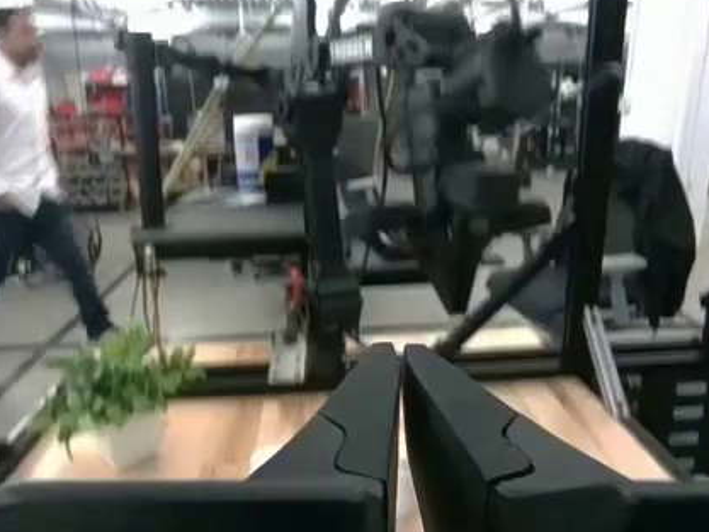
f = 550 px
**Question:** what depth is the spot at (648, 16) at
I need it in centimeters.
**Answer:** 317.0 cm

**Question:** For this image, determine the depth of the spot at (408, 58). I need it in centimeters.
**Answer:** 48.6 cm

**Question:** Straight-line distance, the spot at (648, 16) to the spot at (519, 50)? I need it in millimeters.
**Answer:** 3402 mm

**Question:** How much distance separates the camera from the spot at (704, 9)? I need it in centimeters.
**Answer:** 290.7 cm

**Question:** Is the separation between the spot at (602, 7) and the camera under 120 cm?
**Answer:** yes

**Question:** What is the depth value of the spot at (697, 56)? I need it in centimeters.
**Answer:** 298.7 cm

